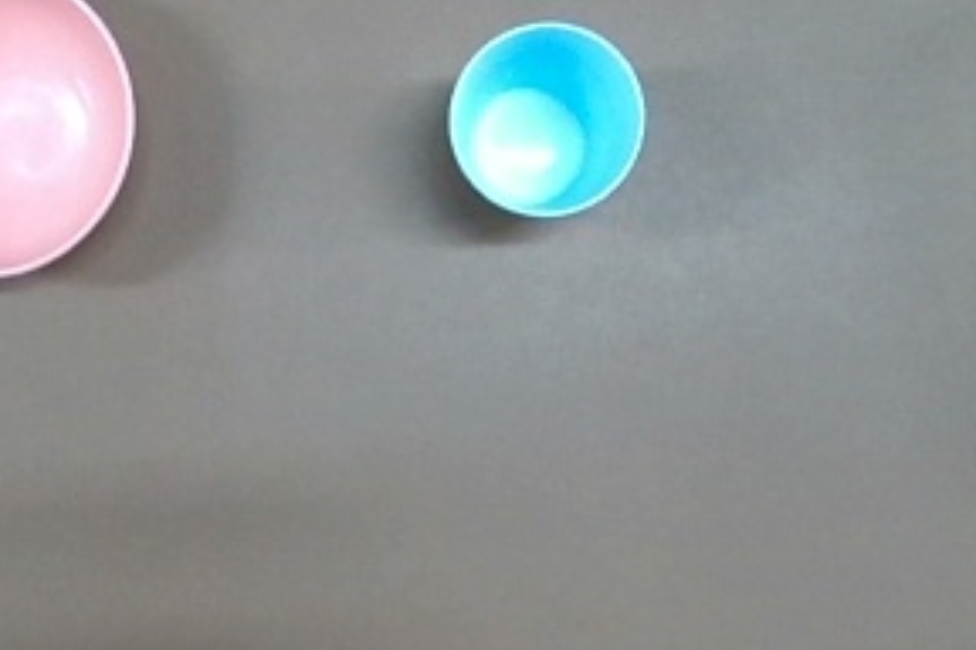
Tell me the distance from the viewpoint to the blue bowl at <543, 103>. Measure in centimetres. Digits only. 58
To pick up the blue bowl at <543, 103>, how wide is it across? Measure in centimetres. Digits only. 8
